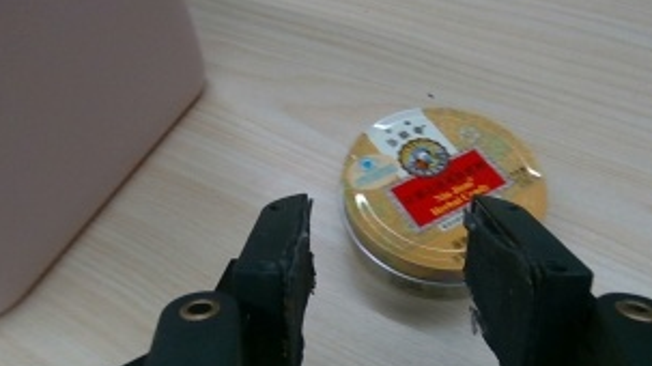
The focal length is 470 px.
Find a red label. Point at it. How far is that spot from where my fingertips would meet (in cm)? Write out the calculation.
Where the fingertips would meet: at (384, 229), depth ≈ 11.2 cm
Red label: at (444, 194), depth ≈ 15.7 cm
Forward = object depth − fingertip depth = 15.7 − 11.2 = 4.5 cm
Right of the fingertips ≈ 2.4 cm
Down from the fingertips ≈ -0.9 cm
Straight-line distance = √(forward² + right² + down²) = √(4.5² + 2.4² + (-0.9)²) = 5.2 cm
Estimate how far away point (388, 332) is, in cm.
15.5
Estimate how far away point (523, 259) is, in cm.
7.4
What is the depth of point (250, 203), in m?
0.185
